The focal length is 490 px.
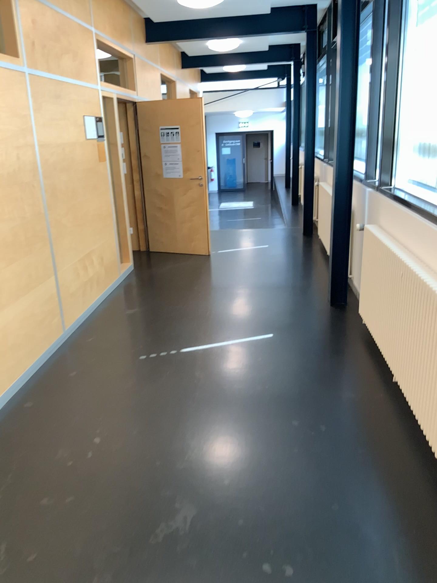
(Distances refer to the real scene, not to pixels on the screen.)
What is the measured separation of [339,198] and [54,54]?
263 cm

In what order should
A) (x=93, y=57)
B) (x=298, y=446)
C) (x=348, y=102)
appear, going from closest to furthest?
(x=298, y=446), (x=348, y=102), (x=93, y=57)

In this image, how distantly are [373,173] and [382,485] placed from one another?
2.97 m

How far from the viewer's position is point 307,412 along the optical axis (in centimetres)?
285

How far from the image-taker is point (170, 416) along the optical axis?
288cm

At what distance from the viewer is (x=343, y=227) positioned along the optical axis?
15.1 feet

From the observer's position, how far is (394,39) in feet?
13.0

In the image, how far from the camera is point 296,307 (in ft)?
14.6

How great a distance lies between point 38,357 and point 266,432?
1847 millimetres

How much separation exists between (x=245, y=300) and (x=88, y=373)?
71.0 inches

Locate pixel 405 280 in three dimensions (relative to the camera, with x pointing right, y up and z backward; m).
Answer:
(1.06, 0.03, -2.75)

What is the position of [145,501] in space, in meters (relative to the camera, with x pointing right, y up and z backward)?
(-0.33, -0.98, -2.22)

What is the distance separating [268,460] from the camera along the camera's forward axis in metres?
2.45

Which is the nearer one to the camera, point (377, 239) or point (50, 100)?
point (377, 239)

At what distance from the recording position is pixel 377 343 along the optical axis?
3383 mm

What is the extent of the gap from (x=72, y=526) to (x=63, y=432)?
0.73 meters

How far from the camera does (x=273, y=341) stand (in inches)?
150

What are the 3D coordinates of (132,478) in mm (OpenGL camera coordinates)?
(-416, -940, -2369)

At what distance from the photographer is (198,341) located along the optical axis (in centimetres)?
387

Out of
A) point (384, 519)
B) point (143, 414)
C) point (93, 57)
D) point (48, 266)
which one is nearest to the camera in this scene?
point (384, 519)

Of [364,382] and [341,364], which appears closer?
[364,382]

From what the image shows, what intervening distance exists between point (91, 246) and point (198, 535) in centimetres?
324
